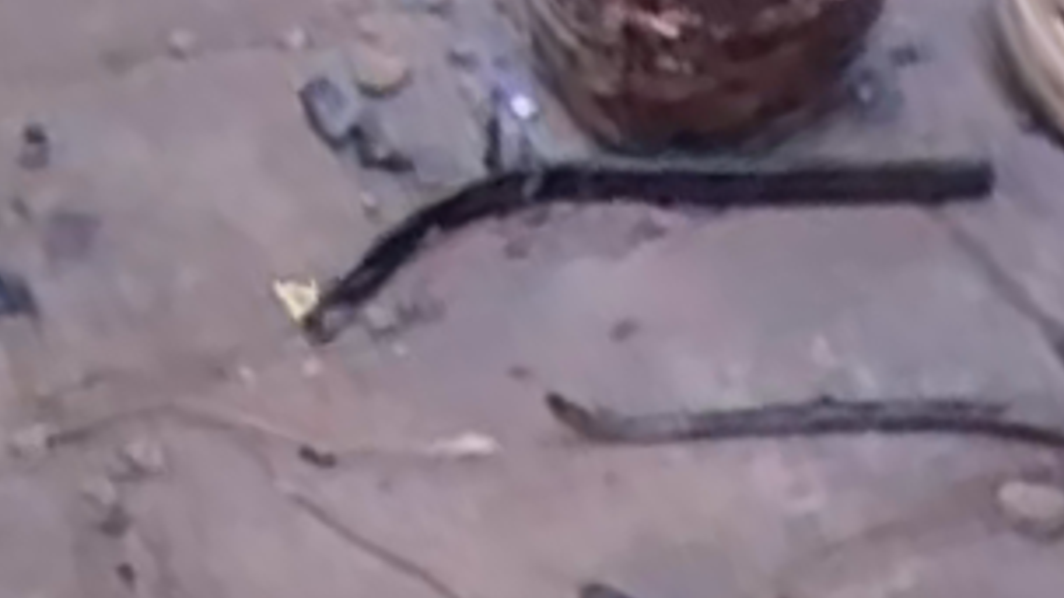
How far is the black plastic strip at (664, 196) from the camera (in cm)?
61.2
